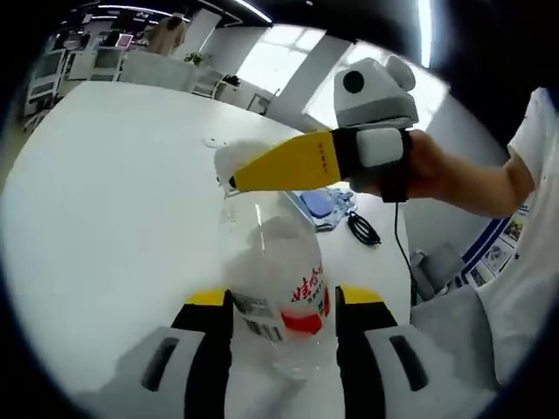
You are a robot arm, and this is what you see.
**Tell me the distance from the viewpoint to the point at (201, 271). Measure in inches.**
About 6.3 in from the camera.

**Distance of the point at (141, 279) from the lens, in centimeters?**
I'd estimate 11.4 cm.

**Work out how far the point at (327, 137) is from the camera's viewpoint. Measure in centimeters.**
I'd say 8.2 cm.

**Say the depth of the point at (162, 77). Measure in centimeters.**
60.9 cm from the camera.

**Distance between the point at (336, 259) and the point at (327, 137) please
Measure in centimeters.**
Roughly 26.8 cm in a straight line.

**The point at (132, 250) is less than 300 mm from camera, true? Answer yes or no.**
Yes.

